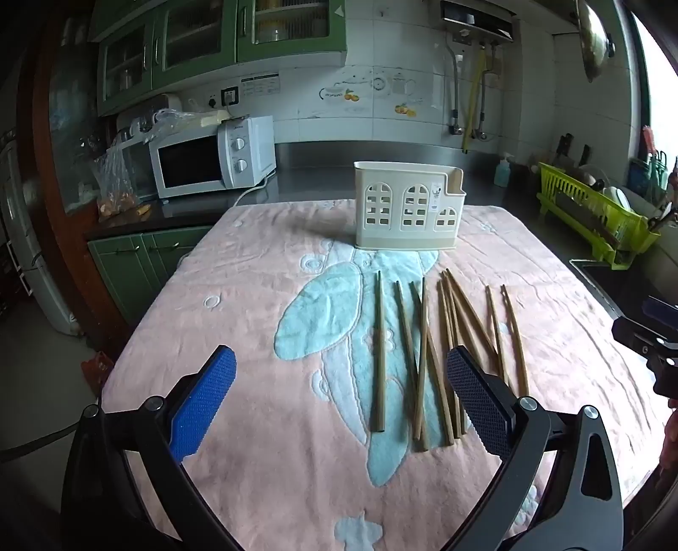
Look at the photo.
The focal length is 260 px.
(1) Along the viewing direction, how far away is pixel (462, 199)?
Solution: The depth is 41.3 cm.
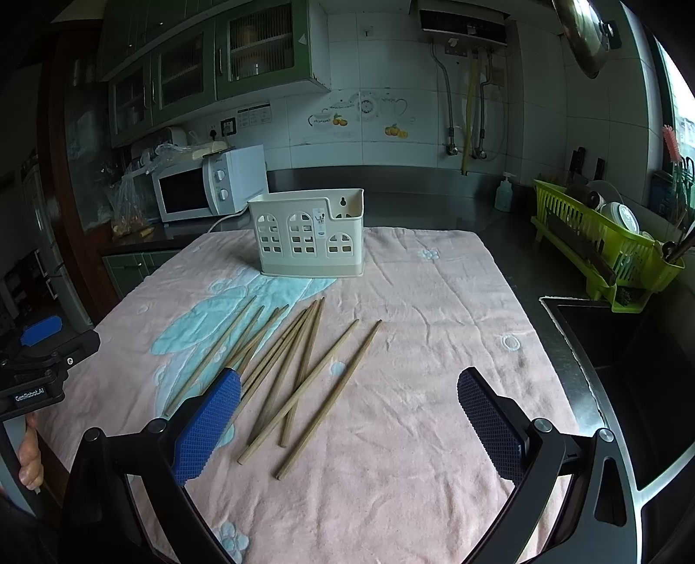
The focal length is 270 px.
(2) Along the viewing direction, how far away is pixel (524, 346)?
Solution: The depth is 30.1 cm.
